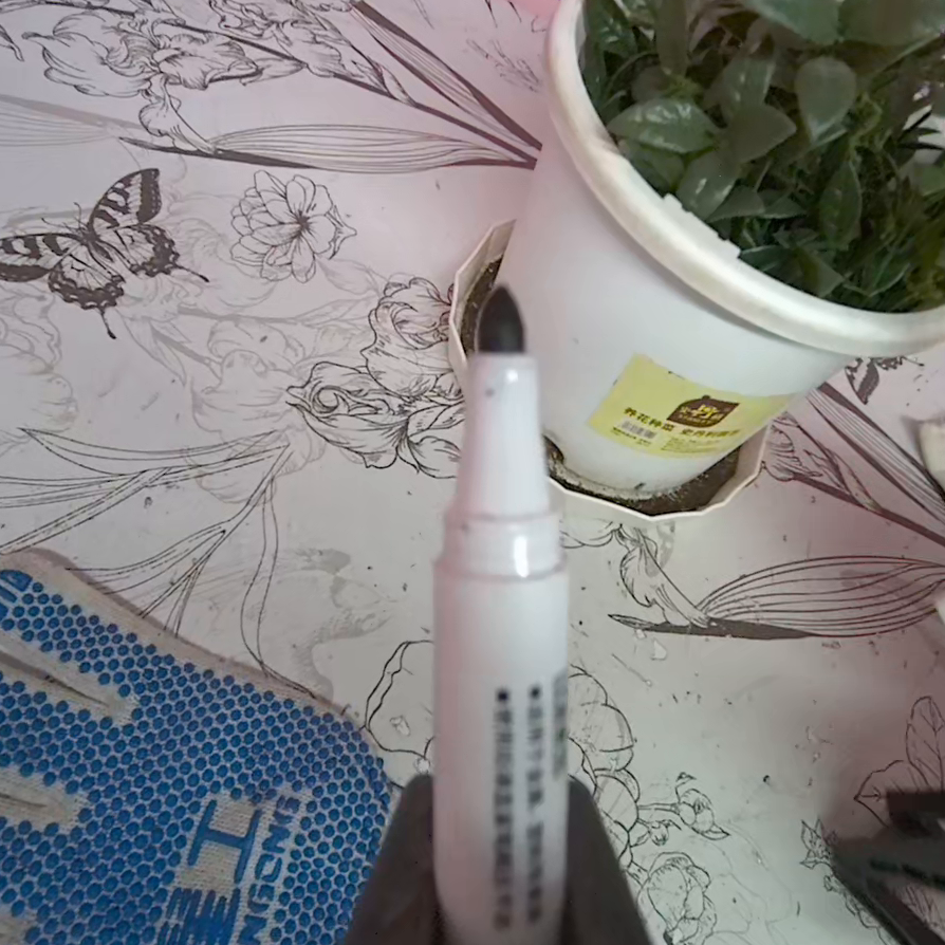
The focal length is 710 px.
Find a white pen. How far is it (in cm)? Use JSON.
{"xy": [502, 581], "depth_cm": 6.4}
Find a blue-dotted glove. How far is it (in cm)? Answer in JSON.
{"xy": [128, 815], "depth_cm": 20.9}
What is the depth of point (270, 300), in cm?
31.6
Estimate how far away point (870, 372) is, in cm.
41.6
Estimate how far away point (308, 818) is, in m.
0.219
